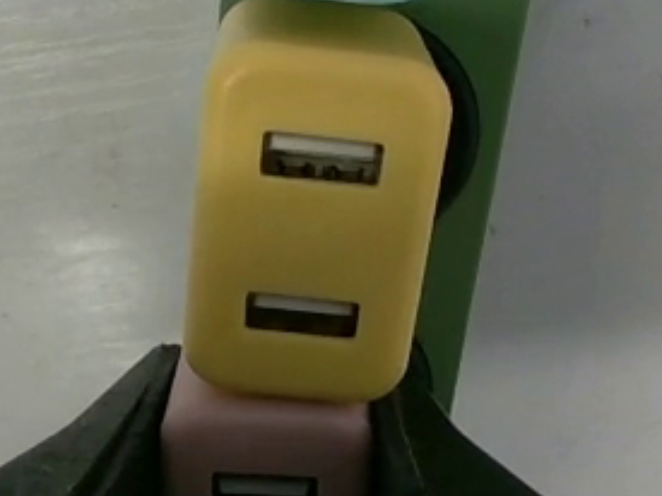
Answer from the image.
Q: How much farther away does the spot at pixel (186, 30) sit than the spot at pixel (246, 316) in centimeters? Format: JSON
A: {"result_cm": 5.6}
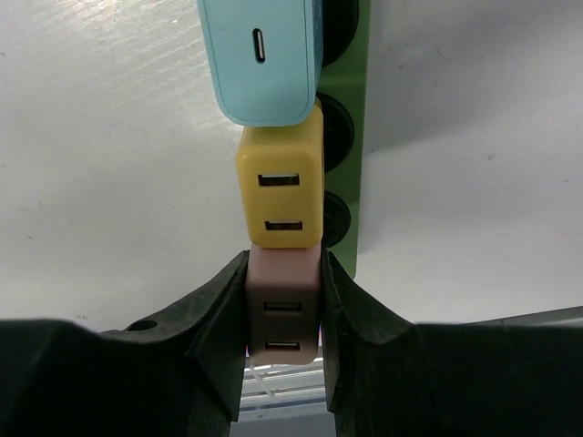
Q: How much farther away does the spot at pixel (504, 269) sit than the spot at pixel (427, 352) in centimeters? Format: JSON
A: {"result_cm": 19.4}
